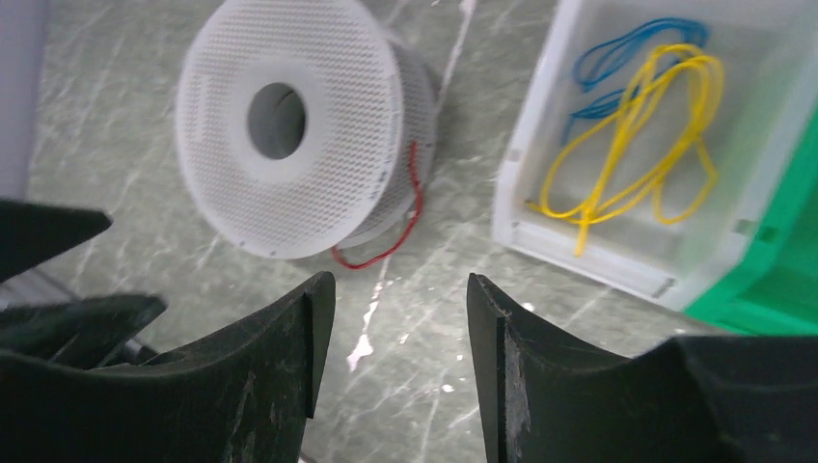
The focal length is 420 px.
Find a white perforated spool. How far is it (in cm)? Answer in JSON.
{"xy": [311, 200], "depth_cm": 29.2}
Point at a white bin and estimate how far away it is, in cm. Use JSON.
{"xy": [660, 260], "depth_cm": 24.8}
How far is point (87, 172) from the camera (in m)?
0.486
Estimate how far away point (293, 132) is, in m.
0.344
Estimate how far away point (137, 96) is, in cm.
44.4
